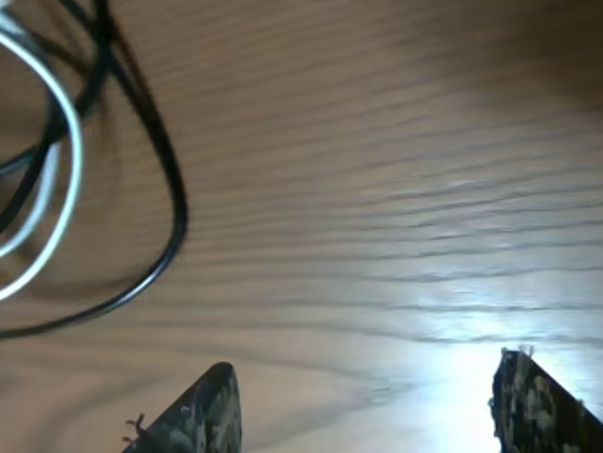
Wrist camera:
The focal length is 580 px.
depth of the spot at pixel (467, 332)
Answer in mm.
171
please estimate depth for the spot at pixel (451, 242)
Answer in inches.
7
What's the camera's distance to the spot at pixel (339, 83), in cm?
17
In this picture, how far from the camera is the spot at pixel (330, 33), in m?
0.17
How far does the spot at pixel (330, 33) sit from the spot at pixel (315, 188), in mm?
47
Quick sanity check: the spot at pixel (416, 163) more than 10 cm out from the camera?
yes
